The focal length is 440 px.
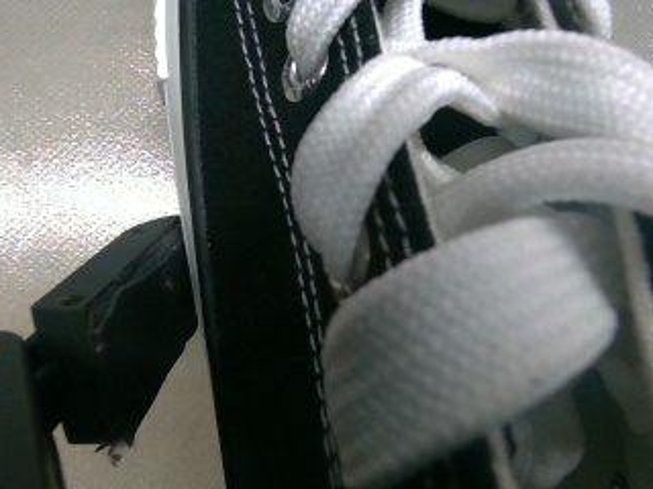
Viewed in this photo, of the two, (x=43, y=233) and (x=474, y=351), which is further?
(x=43, y=233)

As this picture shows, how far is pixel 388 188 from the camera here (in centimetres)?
5.8

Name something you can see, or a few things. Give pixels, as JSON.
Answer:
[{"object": "shoe", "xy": [252, 306]}]

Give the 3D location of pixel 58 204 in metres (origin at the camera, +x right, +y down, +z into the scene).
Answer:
(-0.164, -0.024, 0.278)

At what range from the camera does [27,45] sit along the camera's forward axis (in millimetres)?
278

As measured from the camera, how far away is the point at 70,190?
0.279 metres

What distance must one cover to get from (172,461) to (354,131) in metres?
0.283

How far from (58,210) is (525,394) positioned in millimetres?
298

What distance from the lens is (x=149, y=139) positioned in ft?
0.934

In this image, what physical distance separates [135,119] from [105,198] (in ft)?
0.176

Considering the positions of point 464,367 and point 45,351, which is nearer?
point 464,367

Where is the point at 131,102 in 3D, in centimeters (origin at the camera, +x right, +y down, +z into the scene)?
(-12.3, -9.0, 28.4)

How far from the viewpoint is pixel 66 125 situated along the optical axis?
280mm

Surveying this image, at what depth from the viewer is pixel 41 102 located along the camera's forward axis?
0.279 m

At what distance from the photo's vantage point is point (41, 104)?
0.279m

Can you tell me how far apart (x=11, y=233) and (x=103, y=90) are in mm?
103

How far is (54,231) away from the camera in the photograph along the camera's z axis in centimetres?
27.7
